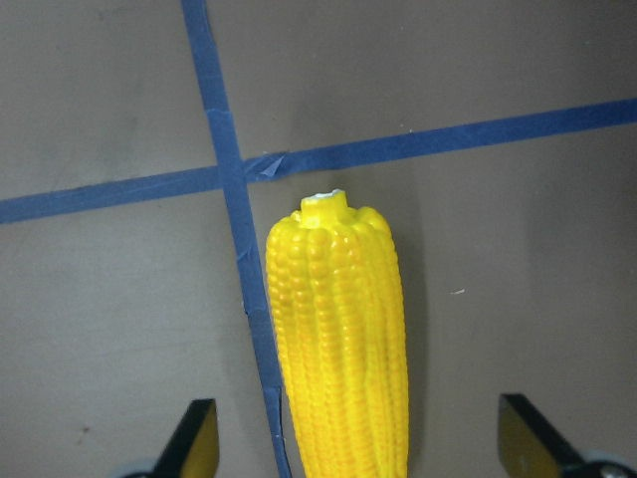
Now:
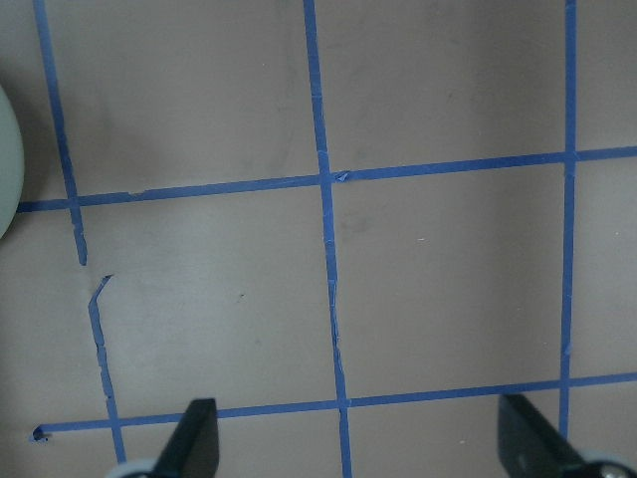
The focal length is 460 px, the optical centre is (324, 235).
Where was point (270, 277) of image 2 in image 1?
[138, 390]
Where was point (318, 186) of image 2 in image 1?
[217, 193]
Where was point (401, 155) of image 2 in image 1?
[404, 109]
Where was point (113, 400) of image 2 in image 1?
out of view
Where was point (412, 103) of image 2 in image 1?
out of view
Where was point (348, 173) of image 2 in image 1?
[284, 159]
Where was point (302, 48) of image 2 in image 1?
out of view
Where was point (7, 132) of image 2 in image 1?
out of view
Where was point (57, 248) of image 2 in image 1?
out of view
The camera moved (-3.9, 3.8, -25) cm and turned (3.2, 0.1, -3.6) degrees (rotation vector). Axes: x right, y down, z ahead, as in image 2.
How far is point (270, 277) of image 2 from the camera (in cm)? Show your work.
Same point in image 1: (138, 390)
Lens distortion: small
Corrected for the turn = (138, 390) rotated by (-3.2, -0.1, 3.6) degrees = (123, 407)
Shift in x = 123 − 270 = -147 px
Pixels from centre = 123 − 324 = -201 px
Depth = (focal length × move right − pixels from centre × move ahead) ÷ shift = (460 × (-3.9) − (-201) × (-25)) ÷ (-147) = (-1794 − 5025) ÷ (-147) = -6819 ÷ (-147) = 46.4 cm
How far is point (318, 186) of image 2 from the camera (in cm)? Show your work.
Same point in image 1: (217, 193)
Lens distortion: small
Corrected for the turn = (217, 193) rotated by (-3.2, -0.1, 3.6) degrees = (219, 212)
Shift in x = 219 − 318 = -99 px
Pixels from centre = 219 − 324 = -105 px
Depth = (focal length × move right − pixels from centre × move ahead) ÷ shift = (460 × (-3.9) − (-105) × (-25)) ÷ (-99) = (-1794 − 2625) ÷ (-99) = -4419 ÷ (-99) = 44.6 cm
